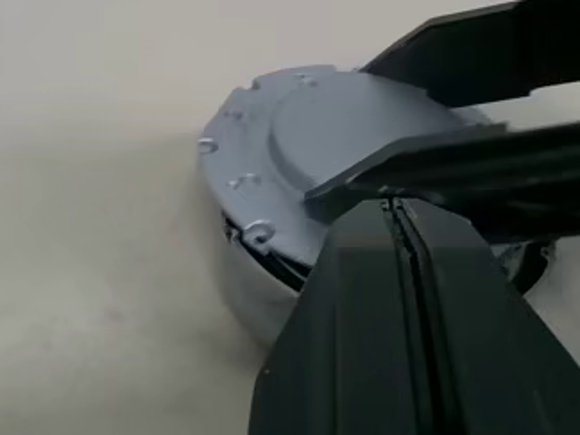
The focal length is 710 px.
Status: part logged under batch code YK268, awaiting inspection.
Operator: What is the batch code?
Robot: The batch code is YK268.
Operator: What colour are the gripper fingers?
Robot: Black
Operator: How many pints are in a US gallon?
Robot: 8 pints
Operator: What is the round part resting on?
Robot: A pale, flat surface
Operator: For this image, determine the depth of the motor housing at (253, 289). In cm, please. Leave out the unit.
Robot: 17.0
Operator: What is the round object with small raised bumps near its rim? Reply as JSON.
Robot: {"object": "round metal housing"}
